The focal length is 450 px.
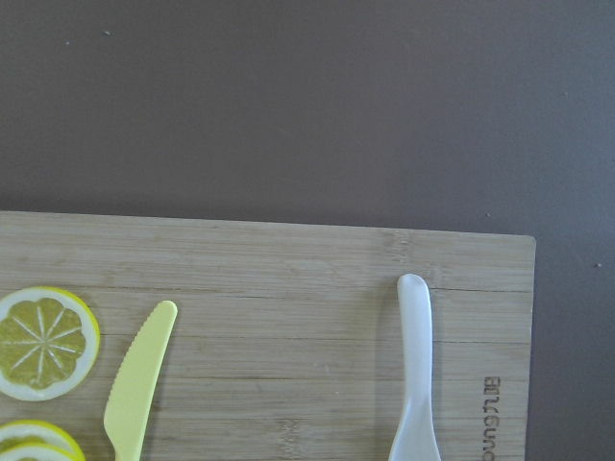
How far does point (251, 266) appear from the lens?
0.246m

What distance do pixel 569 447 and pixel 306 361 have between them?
186 millimetres

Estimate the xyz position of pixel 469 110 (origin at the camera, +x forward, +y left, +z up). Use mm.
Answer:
(281, -101, 77)

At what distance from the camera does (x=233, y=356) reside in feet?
0.801

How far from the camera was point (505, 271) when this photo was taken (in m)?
0.266

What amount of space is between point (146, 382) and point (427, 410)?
0.497 feet

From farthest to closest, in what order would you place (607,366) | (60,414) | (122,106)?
(607,366) > (122,106) > (60,414)

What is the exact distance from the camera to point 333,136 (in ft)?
0.883

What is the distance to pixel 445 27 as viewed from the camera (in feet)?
0.915

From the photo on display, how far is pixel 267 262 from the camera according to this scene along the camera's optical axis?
0.811ft

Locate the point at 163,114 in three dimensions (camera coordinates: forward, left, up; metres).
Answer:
(0.256, 0.082, 0.068)

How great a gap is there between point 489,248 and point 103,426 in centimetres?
23.6

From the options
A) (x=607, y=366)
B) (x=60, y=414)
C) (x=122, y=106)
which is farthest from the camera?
(x=607, y=366)

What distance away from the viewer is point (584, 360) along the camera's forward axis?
0.289 metres

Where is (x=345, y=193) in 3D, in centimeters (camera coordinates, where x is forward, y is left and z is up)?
(27.0, -2.3, 2.4)

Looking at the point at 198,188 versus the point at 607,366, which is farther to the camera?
the point at 607,366

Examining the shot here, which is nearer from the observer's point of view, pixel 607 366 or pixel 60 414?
pixel 60 414

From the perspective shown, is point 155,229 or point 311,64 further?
point 311,64

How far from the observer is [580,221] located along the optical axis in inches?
11.44

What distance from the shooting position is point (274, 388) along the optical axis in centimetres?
24.7

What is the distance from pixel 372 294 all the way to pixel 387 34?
0.159 meters

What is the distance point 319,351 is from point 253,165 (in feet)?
0.371

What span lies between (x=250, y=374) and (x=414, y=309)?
0.096m
